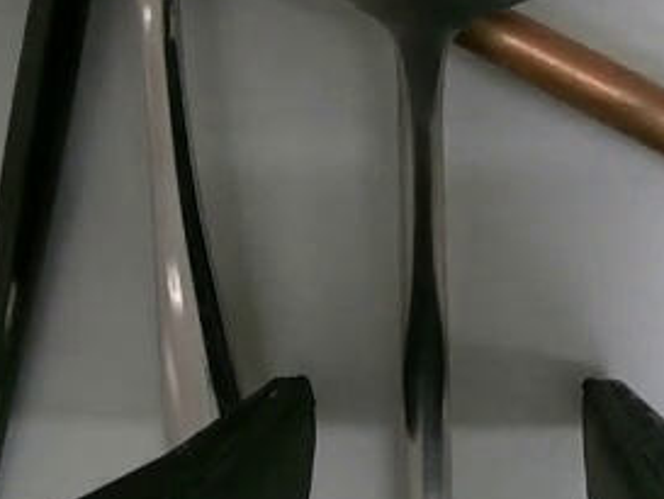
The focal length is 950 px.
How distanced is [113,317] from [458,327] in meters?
0.054

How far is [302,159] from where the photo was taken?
0.456 feet

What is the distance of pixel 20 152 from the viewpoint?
0.466ft

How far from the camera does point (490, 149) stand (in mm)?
133

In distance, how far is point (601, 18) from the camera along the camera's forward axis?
0.407 ft

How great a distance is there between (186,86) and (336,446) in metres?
0.061

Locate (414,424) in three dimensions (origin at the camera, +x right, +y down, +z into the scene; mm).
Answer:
(13, 28, 149)

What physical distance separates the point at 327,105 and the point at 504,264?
0.112ft

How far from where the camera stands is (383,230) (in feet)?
0.462

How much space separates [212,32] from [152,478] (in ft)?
0.203

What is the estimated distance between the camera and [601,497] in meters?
0.120

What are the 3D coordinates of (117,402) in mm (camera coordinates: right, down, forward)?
(-34, 25, 160)

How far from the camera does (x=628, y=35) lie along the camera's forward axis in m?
0.124

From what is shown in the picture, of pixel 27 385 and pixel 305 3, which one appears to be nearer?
pixel 305 3

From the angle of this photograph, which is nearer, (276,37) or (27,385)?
(276,37)

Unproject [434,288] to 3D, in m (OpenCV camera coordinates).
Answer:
(0.015, 0.006, 0.139)

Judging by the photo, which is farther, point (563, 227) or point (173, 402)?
point (173, 402)

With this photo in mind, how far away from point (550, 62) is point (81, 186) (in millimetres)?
71

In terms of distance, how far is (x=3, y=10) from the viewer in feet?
0.457

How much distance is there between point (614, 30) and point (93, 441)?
0.106m

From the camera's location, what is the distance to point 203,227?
144 mm
